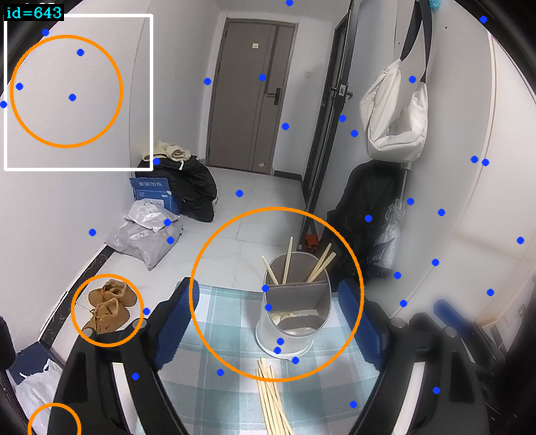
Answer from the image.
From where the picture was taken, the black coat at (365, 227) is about 53.7 centimetres away.
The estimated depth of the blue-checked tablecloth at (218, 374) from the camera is 28.6 centimetres.
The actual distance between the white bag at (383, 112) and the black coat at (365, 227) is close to 32.3 centimetres.
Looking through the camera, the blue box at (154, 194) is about 116.8 centimetres away.
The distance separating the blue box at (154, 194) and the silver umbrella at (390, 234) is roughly 127.3 centimetres.
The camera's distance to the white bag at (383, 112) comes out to 40.8 centimetres.
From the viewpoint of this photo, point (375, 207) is 50.3 centimetres away.
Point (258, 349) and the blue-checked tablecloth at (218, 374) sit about 9.4 centimetres from each other.
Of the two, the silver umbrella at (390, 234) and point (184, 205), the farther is point (184, 205).
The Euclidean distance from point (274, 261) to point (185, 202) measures 109.8 centimetres.
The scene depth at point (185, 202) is 125.1 centimetres.
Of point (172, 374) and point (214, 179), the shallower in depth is point (172, 374).
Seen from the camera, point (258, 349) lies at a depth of 34.6 centimetres.
